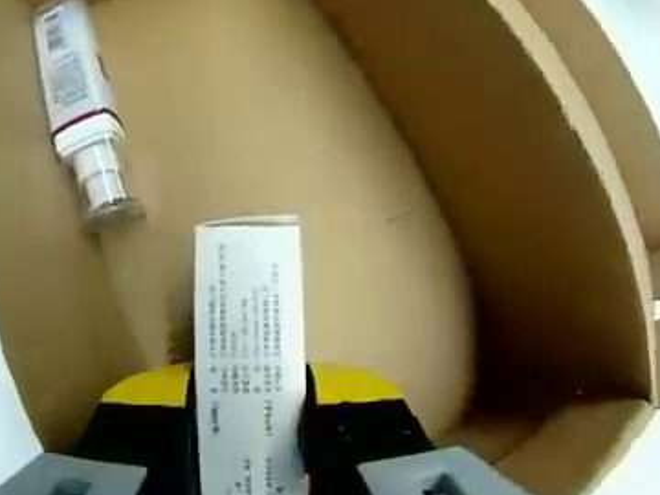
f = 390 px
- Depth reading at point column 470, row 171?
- About 147 mm
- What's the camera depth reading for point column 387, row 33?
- About 148 mm
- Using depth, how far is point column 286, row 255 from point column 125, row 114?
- About 117 mm
